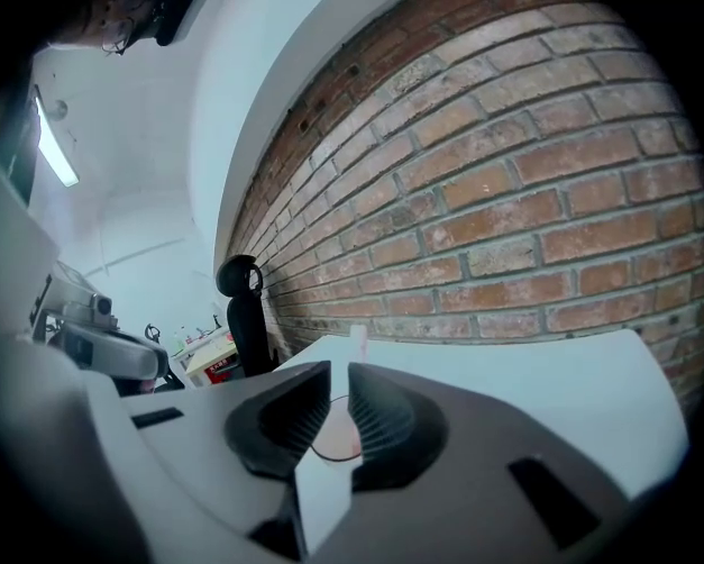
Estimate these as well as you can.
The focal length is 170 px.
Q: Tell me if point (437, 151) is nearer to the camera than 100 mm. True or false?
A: false
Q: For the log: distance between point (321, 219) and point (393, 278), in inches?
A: 9.8 in
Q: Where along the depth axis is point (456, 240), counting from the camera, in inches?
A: 10.0 in
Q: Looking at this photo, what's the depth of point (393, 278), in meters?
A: 0.358 m
